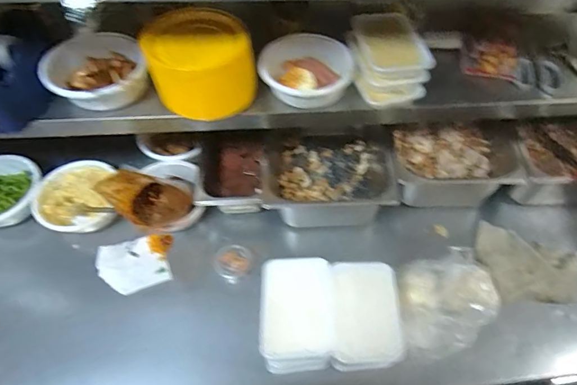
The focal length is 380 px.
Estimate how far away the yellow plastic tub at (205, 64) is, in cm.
67.4
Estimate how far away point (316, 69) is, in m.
0.682
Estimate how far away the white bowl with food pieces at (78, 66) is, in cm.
68.0
